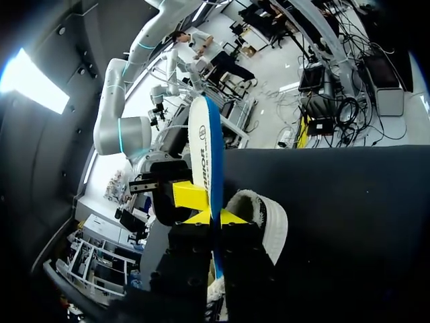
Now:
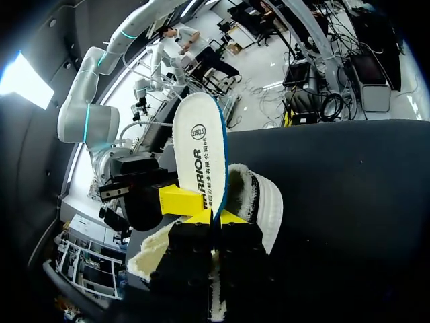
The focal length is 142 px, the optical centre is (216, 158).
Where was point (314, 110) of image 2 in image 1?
[330, 115]
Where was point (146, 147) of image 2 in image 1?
[164, 153]
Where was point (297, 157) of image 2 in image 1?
[307, 183]
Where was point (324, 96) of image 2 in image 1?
[340, 101]
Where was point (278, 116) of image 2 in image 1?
[295, 121]
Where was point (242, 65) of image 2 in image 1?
[258, 68]
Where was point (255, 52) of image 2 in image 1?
[269, 54]
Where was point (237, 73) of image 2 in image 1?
[253, 77]
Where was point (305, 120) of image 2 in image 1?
[321, 126]
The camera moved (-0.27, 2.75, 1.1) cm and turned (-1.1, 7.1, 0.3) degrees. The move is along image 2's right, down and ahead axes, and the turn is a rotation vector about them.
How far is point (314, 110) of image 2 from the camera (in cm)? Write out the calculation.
Same point in image 1: (330, 115)
Lens distortion: too large to triangulate
Depth: about 78.1 cm
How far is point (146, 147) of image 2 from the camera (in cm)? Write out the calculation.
Same point in image 1: (164, 153)
Lens distortion: too large to triangulate
Depth: about 113.8 cm
